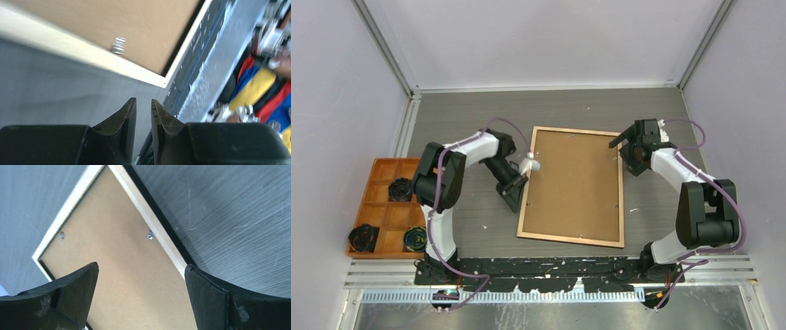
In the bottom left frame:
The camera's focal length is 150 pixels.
How far does the board at (x=113, y=268) sit to either side of the jaws? No need to be exact.
left: 50 mm
I need the approach-axis distance from the fingertips to the board at (x=113, y=268). No need to be exact.
60 mm
